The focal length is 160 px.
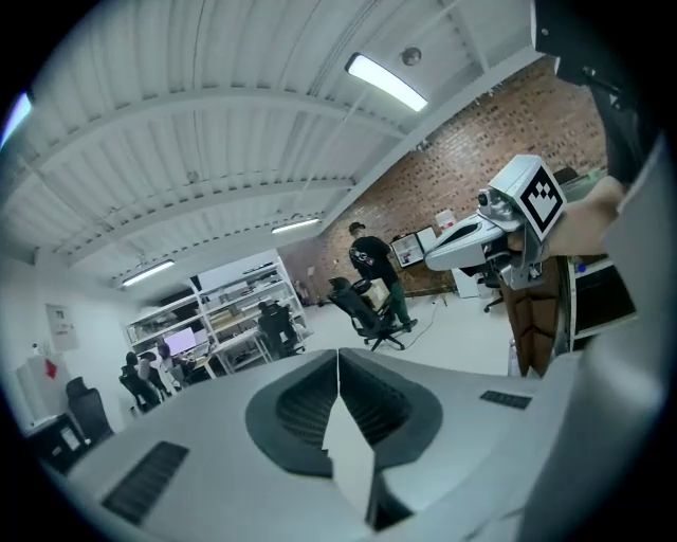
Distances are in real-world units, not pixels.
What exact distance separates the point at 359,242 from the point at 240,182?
2.716 metres

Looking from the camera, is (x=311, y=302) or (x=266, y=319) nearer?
(x=266, y=319)

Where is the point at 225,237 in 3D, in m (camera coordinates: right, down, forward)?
(-3.861, -1.072, 4.600)

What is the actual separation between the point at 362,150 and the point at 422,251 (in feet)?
9.188

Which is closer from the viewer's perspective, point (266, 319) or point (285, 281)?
point (266, 319)

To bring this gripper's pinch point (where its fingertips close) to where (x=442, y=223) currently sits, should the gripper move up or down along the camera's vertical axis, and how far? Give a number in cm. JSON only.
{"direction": "up", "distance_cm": 95.4}

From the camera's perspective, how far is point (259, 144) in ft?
6.707

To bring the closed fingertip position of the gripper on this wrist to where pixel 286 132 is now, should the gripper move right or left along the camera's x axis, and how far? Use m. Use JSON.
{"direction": "left", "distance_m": 0.909}

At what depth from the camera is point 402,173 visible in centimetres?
333.2

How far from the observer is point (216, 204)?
273.0 cm

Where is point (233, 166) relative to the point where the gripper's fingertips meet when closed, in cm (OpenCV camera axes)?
(-192.2, -187.8, 210.4)

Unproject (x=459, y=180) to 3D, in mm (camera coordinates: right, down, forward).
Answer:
(2311, -1751, 2467)

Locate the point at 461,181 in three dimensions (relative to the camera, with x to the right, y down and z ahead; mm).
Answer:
(2339, -1720, 2442)

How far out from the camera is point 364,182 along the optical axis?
420.0 centimetres

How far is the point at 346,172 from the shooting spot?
409.7 cm

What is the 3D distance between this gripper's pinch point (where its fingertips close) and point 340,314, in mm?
5147

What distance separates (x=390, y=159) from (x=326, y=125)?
72.41 inches

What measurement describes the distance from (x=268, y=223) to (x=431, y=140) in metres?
5.307

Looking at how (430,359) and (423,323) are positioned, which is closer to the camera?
(430,359)

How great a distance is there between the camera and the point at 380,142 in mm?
3196

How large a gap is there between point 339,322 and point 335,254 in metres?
3.160

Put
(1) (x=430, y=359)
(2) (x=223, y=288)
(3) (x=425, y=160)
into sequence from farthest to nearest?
(2) (x=223, y=288) > (3) (x=425, y=160) > (1) (x=430, y=359)

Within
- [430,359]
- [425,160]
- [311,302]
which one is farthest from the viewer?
[311,302]

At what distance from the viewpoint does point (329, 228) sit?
254.11 inches

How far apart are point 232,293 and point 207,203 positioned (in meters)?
3.477

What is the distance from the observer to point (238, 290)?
516.9cm

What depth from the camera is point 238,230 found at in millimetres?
4603
